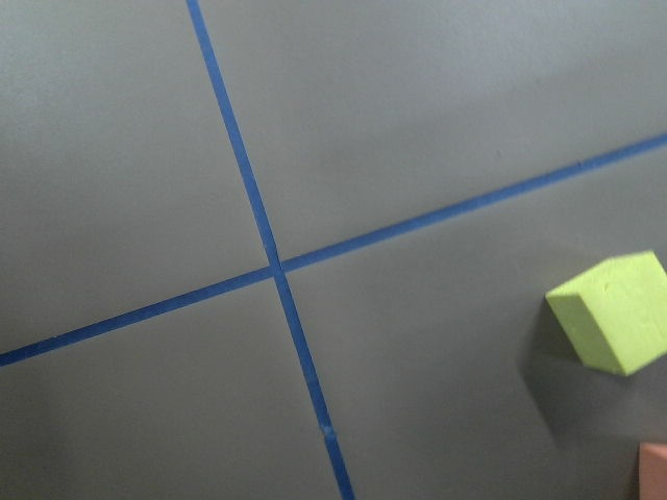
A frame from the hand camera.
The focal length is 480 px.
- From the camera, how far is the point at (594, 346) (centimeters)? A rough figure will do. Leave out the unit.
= 35
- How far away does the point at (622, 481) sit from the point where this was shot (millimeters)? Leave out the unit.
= 373
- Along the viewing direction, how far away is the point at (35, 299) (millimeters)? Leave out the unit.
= 404
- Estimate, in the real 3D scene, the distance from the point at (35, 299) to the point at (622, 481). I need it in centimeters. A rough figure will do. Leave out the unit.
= 49
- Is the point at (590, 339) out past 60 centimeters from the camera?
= No
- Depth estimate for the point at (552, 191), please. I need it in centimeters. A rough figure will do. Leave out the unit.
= 40
